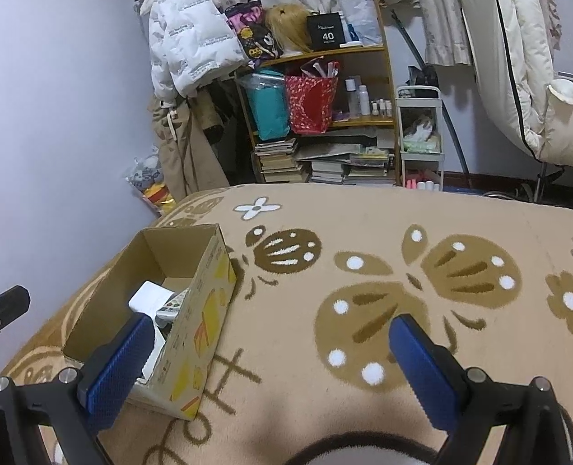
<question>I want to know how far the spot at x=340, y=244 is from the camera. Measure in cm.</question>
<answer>About 45.7 cm</answer>
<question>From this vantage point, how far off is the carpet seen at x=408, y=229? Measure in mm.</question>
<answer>About 451 mm</answer>
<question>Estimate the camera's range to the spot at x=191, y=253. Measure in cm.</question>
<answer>About 41.8 cm</answer>
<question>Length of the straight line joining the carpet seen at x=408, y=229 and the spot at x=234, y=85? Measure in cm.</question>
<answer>About 118.2 cm</answer>
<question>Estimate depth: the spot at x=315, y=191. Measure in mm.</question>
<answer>About 635 mm</answer>
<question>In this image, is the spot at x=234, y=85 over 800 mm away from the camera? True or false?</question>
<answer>True</answer>
